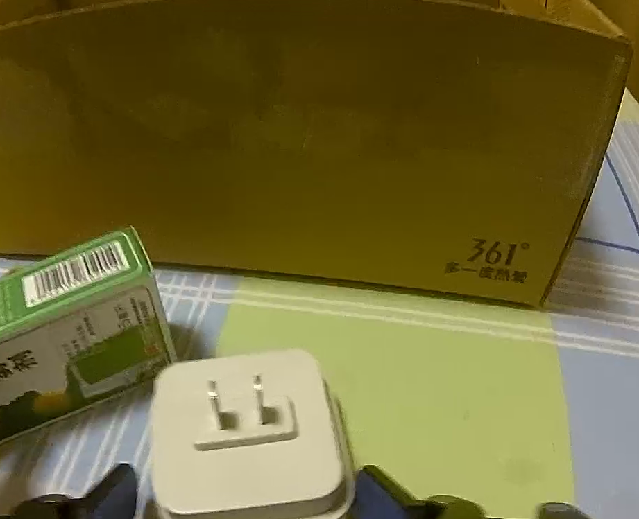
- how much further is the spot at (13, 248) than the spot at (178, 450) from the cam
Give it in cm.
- 10 centimetres
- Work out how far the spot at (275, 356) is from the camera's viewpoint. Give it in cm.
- 17 centimetres
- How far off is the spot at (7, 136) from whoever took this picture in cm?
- 19 centimetres
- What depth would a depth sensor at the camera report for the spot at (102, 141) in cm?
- 19 centimetres
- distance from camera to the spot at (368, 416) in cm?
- 19 centimetres
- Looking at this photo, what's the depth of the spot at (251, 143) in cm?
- 18 centimetres
